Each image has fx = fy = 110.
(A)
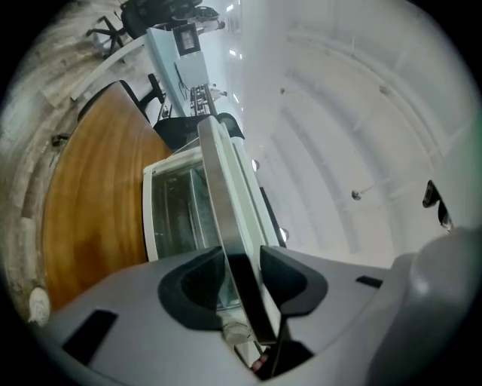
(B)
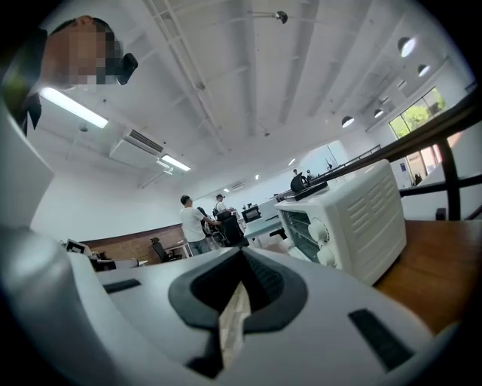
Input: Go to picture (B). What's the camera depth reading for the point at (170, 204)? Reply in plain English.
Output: It's roughly 3.88 meters from the lens.
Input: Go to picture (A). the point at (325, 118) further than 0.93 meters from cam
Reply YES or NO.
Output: YES
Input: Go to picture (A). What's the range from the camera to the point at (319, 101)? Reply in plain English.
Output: It's 2.18 meters away.
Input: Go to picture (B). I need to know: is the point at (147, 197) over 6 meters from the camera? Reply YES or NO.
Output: NO
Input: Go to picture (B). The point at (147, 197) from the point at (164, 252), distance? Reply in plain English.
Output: Roughly 1.76 meters in a straight line.
